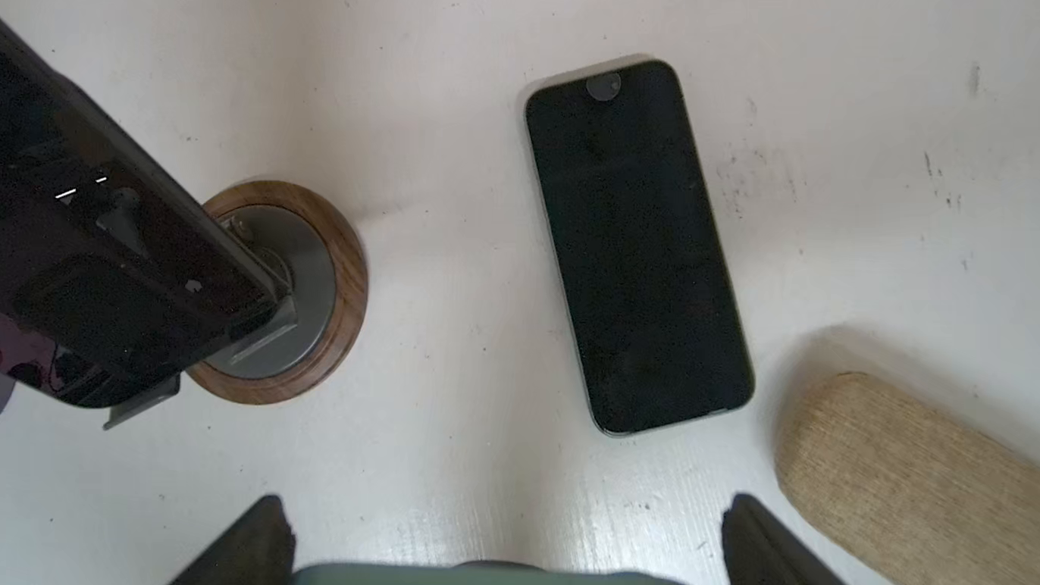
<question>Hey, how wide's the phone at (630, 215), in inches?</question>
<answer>2.7 inches.</answer>
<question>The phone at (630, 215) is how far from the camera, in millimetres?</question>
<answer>223 millimetres.</answer>
